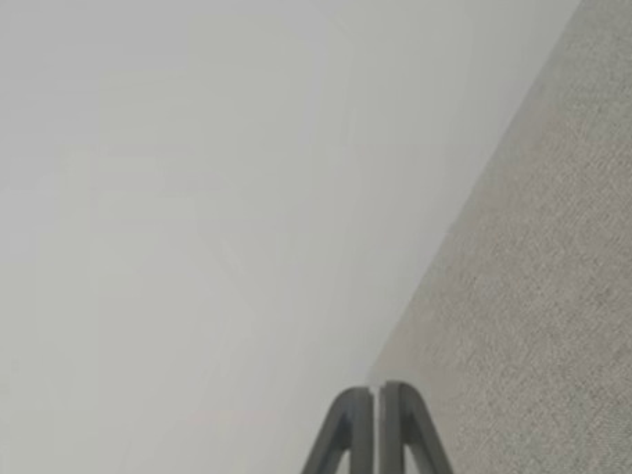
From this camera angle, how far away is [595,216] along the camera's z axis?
0.259 m

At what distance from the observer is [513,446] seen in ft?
0.832

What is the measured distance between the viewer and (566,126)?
0.313 meters

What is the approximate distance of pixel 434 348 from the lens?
362 mm

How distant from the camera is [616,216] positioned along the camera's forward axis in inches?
9.69

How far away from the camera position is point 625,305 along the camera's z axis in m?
0.221

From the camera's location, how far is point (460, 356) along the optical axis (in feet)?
1.069

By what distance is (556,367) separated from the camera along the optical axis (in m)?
0.246
